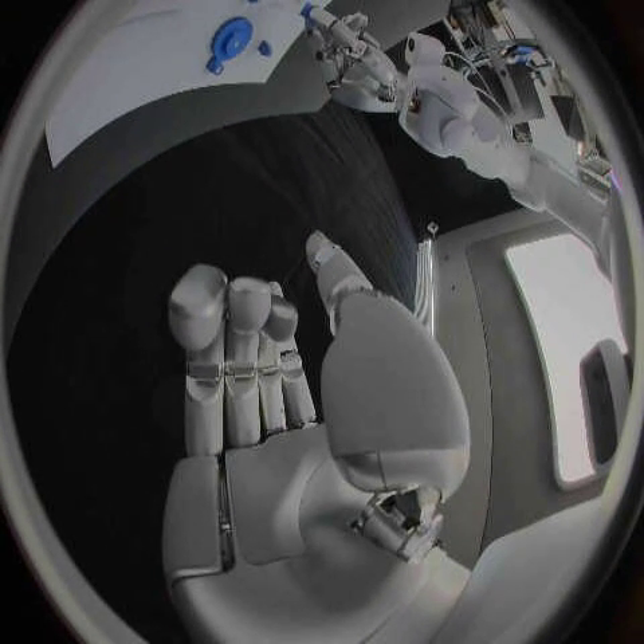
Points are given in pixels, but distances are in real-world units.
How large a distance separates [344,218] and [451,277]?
1.570 meters

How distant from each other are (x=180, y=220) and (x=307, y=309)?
1.806ft

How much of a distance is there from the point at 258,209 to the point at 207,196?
0.675 ft

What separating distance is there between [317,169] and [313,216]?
0.293 metres

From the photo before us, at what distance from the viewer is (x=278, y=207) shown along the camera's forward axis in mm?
715

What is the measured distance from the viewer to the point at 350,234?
3.531 feet

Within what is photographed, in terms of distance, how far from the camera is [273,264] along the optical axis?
680mm

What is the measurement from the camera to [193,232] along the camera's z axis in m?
0.466

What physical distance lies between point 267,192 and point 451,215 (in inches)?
102.23

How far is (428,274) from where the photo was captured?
1.983 meters

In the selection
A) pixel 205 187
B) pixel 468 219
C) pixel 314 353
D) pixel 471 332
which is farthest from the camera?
pixel 468 219

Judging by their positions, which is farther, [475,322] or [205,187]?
[475,322]

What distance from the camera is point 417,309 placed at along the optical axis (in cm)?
171.2

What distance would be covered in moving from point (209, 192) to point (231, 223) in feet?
0.398

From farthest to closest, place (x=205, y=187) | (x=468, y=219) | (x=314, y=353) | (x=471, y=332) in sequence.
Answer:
(x=468, y=219), (x=471, y=332), (x=314, y=353), (x=205, y=187)

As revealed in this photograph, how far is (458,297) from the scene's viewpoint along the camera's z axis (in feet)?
5.150

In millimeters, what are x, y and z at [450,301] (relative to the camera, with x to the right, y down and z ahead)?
(1412, -180, 1623)

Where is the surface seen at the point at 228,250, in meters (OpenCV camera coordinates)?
(-0.297, -0.196, 0.557)

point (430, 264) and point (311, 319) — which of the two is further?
point (430, 264)

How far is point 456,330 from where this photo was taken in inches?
55.58

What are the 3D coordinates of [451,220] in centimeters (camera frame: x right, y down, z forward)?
(194.1, -117.5, 204.6)

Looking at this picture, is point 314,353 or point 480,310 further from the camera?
point 480,310

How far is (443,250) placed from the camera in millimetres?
2061
